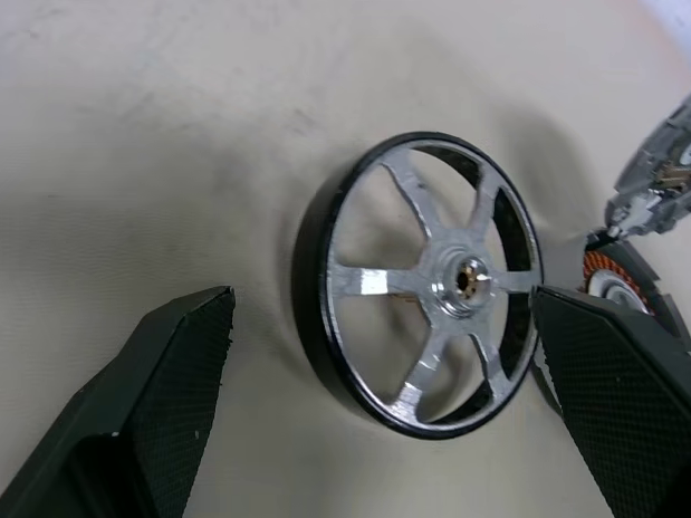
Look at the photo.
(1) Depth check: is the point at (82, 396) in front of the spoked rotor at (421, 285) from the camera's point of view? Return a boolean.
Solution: True
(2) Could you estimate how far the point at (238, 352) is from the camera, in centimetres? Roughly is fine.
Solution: 10 centimetres
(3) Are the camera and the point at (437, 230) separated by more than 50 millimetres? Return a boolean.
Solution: True
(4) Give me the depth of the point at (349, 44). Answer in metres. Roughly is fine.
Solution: 0.17 metres
